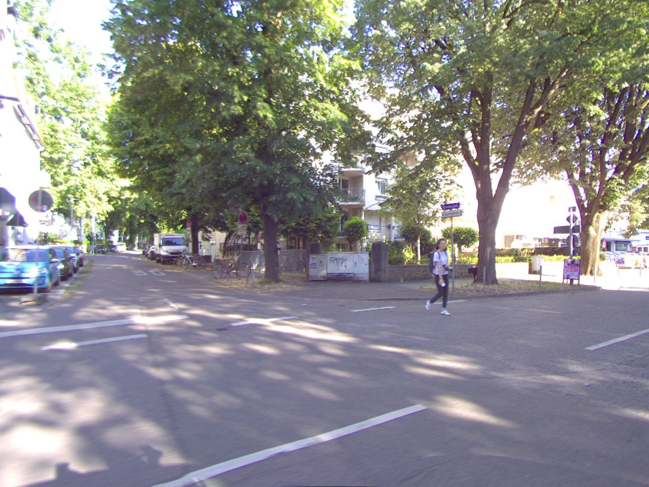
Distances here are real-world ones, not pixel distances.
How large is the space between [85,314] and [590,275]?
2036 cm

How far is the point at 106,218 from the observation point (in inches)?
2741

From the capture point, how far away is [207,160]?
14.5m

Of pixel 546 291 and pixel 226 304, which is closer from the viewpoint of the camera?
pixel 226 304

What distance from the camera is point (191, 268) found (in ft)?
80.6

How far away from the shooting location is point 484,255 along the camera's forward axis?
15709mm

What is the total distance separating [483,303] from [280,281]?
303 inches

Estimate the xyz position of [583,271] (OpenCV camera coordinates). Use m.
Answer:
(13.37, 1.38, 20.19)

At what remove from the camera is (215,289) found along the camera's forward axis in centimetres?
1343

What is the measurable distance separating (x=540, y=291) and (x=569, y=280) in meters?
5.07

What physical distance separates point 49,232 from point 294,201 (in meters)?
70.6

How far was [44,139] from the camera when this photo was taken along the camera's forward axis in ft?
129

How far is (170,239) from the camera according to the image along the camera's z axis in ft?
112

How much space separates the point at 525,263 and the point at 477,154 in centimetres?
1049

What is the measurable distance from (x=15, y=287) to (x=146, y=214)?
46.9m

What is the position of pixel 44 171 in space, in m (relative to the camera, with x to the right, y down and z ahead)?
(-27.66, -6.84, 40.44)

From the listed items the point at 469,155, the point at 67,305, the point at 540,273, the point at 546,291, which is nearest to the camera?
the point at 67,305

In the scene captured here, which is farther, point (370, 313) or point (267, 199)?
point (267, 199)

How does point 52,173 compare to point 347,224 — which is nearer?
point 347,224

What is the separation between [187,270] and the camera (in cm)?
2288

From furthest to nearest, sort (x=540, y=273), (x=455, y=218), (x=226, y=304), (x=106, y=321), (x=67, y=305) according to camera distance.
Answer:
(x=455, y=218)
(x=540, y=273)
(x=67, y=305)
(x=226, y=304)
(x=106, y=321)

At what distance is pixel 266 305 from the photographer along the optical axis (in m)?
9.87

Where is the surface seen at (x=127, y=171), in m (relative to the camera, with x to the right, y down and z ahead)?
(-13.24, -4.66, 27.42)
